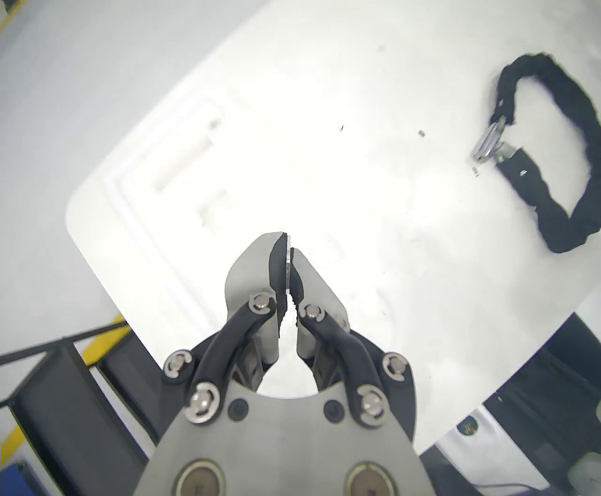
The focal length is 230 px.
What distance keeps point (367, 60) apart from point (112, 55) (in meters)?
1.527

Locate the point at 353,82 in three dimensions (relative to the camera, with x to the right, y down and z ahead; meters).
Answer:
(0.089, -0.228, 0.293)

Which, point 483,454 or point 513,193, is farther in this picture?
point 483,454

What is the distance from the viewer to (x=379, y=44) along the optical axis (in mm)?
292

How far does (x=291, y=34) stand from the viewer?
1.011 ft

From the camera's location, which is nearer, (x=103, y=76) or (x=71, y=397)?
(x=71, y=397)

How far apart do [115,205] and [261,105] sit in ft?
0.803

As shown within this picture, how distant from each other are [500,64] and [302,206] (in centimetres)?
33.2

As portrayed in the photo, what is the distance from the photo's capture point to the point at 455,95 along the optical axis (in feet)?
0.902

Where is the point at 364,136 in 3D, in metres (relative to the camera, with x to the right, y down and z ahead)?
(0.100, -0.149, 0.287)

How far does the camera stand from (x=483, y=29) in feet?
0.895

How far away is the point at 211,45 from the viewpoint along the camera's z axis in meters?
1.024

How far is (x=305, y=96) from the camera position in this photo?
300 millimetres

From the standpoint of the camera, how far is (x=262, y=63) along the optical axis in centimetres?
31.1

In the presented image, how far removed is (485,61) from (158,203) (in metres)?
0.481

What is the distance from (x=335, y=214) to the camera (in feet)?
0.932

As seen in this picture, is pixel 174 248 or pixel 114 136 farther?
pixel 114 136
